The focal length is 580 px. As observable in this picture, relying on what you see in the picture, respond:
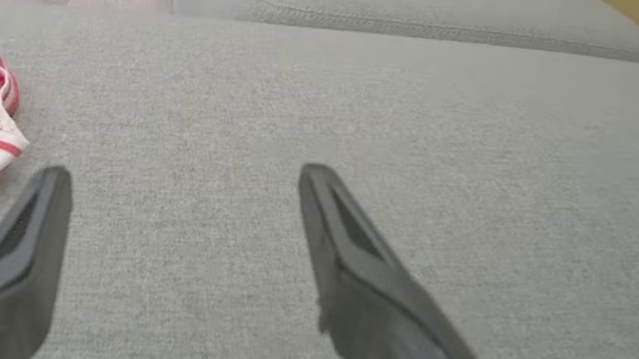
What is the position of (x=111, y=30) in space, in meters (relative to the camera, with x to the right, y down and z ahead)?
(-0.136, -0.099, 0.365)

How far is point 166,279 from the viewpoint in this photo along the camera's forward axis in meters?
0.20

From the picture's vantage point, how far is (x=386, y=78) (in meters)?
0.38

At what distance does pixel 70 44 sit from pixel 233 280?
20.7cm

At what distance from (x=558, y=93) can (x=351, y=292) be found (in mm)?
378

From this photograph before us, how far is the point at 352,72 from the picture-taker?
0.38 m

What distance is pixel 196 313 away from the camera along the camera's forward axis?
19.4 cm

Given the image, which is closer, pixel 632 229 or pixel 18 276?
pixel 18 276

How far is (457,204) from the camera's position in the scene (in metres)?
0.28

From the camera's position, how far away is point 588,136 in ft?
1.22

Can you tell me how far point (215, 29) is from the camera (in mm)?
404

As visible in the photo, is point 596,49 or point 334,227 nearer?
point 334,227

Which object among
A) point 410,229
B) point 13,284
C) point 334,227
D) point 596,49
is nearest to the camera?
point 13,284

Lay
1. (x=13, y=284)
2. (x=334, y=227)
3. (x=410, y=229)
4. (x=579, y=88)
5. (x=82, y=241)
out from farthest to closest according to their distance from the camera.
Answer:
(x=579, y=88), (x=410, y=229), (x=82, y=241), (x=334, y=227), (x=13, y=284)

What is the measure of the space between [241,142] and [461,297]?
11.5 cm

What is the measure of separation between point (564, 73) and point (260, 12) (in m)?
0.31

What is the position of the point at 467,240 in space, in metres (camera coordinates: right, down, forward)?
(0.059, 0.025, 0.261)

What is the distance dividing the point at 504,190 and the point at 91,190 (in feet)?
0.62

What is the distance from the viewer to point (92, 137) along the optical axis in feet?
0.83

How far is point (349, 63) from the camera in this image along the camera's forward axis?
0.39m

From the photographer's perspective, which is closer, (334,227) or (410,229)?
(334,227)

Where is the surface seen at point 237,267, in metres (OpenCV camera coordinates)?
(-0.030, 0.032, 0.214)

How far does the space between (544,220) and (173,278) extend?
0.561 ft
